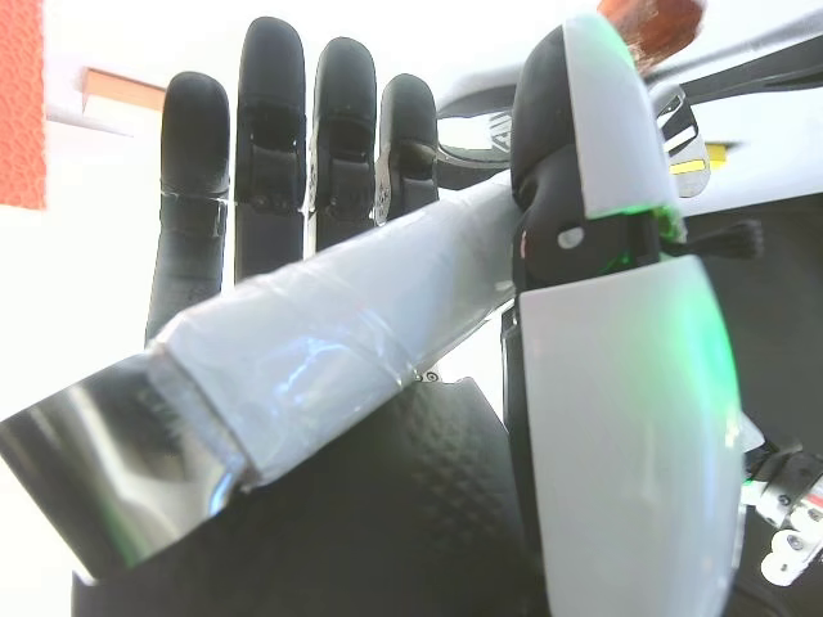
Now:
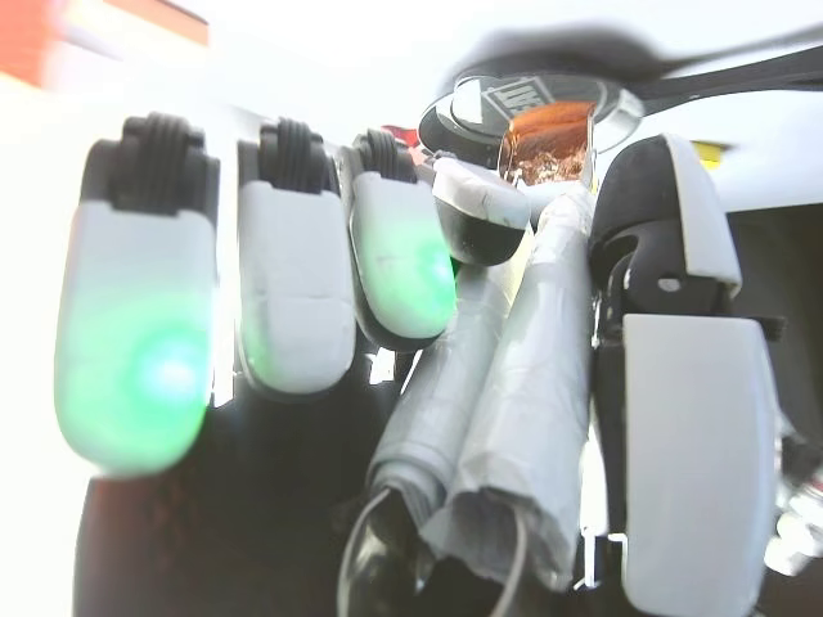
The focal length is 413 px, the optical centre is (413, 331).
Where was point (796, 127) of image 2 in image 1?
[800, 120]
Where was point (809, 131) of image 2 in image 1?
[815, 122]
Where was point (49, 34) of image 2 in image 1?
[48, 162]
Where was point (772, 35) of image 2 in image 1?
[738, 42]
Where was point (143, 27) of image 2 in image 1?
[148, 113]
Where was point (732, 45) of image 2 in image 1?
[700, 56]
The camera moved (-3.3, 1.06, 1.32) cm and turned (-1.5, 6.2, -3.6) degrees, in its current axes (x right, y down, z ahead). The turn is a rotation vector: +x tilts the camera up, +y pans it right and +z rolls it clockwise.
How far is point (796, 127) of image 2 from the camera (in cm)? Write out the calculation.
Same point in image 1: (800, 120)
Lens distortion: too large to triangulate
Depth by eye: about 30.0 cm
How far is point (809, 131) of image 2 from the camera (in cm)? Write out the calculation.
Same point in image 1: (815, 122)
Lens distortion: too large to triangulate
Depth by eye: about 30.3 cm
